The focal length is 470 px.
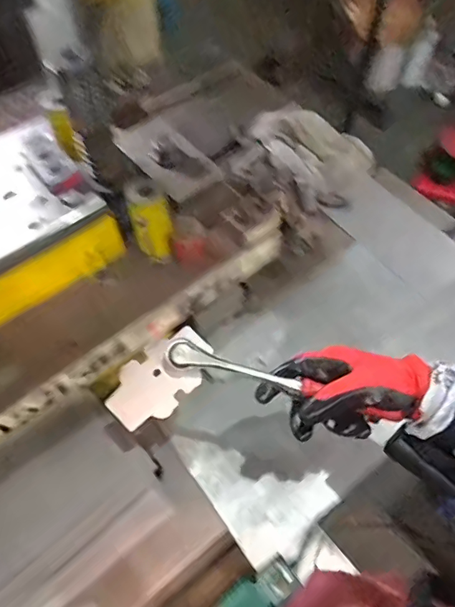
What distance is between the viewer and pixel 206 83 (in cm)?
110.8

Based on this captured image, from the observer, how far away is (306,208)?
773 mm

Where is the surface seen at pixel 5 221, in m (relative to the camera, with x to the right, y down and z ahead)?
(-0.238, -0.088, 0.505)

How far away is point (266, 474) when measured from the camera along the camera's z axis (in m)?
0.569

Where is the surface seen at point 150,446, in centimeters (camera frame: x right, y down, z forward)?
(-9.5, 17.6, 57.9)

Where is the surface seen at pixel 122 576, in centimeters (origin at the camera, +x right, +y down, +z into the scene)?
(-11.4, 29.7, 51.3)

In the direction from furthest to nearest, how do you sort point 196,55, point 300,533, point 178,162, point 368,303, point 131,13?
point 196,55
point 131,13
point 368,303
point 178,162
point 300,533

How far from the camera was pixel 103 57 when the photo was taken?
0.997 m

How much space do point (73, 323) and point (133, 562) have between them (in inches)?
10.72

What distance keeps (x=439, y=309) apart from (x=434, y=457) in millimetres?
337

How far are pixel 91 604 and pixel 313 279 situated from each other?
502 millimetres

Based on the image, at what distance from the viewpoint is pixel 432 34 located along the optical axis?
7.883 feet

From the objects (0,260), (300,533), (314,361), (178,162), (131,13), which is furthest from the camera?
(131,13)

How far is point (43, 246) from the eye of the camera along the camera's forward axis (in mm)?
511

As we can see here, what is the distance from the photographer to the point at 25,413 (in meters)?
0.506

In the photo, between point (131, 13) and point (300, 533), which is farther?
point (131, 13)

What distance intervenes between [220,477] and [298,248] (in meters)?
0.366

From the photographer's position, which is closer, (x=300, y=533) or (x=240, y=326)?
(x=300, y=533)

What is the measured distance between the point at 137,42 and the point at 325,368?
0.870 meters

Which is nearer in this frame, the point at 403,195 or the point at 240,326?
the point at 240,326

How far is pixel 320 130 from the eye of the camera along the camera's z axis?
2.680ft

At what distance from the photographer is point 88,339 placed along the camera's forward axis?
0.530 meters

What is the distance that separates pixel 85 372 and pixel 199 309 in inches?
6.27
